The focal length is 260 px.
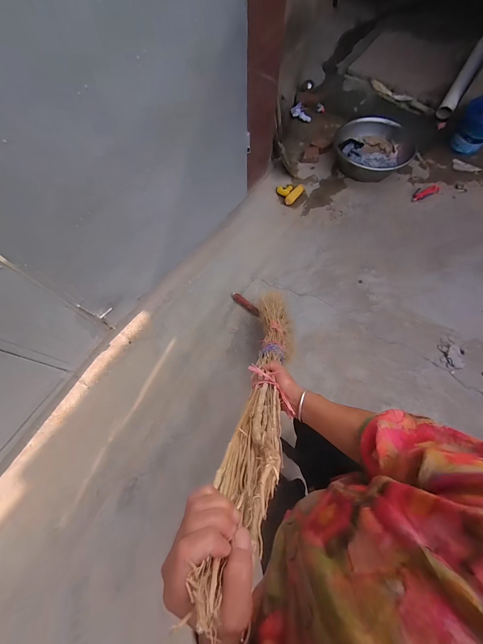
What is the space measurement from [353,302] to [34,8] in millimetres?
1635

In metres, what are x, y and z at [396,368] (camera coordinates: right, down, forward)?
(0.866, 0.260, 1.447)

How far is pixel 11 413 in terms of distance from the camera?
111.1 cm

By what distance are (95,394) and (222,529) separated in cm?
138.9

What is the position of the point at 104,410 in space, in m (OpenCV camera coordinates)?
(-0.730, 0.474, 1.383)

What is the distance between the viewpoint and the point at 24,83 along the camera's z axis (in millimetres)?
633

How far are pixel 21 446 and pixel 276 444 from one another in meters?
1.463

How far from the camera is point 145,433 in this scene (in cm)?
130.0

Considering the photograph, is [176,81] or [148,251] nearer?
[176,81]

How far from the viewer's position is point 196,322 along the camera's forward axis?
1.498m

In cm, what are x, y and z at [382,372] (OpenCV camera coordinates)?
(79.2, 28.5, 145.7)

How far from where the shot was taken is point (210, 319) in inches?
59.58

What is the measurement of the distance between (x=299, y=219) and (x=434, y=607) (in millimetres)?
1935

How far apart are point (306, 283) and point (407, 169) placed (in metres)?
1.416

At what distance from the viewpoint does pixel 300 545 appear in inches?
10.88

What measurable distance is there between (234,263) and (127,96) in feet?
3.148

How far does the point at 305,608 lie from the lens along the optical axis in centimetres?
21.4

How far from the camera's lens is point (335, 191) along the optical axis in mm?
1989

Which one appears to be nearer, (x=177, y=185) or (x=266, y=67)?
(x=177, y=185)

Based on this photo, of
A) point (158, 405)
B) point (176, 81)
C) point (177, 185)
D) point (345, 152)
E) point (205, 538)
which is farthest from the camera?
point (345, 152)

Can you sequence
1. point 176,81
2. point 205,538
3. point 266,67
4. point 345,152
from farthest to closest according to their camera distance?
1. point 345,152
2. point 266,67
3. point 176,81
4. point 205,538

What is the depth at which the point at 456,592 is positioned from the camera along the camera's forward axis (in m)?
0.148

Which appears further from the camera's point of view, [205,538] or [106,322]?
[106,322]
